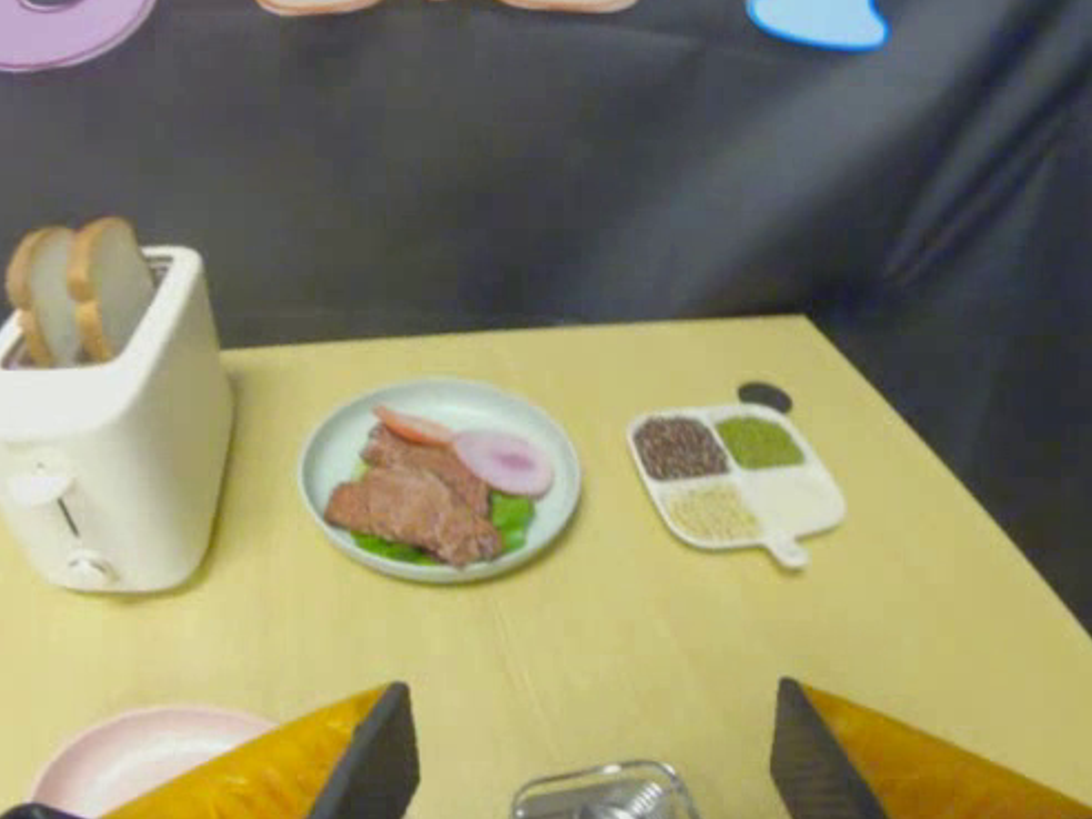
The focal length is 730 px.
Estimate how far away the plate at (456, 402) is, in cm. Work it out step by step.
Real size ≈ 20.6 cm
Edge pixels: (300, 480), (580, 480)
Apparent size = 580 - 300 = 280 px
Depth = focal length · real size / apparent size = 730 · 20.6 / 280 = 53.7 cm
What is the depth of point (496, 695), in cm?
39.3
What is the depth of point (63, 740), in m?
0.286
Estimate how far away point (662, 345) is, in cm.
76.6
